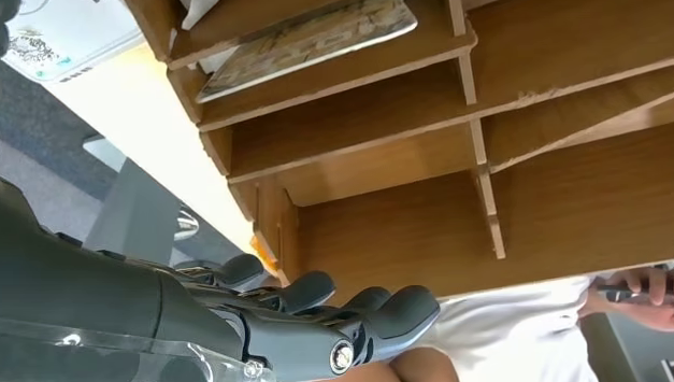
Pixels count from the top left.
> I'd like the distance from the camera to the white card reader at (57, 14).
20.6 centimeters.
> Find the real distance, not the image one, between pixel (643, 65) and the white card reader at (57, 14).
23.7 centimeters.
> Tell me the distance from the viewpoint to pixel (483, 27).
20.2 centimeters.
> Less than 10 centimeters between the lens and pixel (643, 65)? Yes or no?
No.
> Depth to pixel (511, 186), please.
24.5 centimeters.
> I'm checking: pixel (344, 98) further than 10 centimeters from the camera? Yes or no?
Yes.
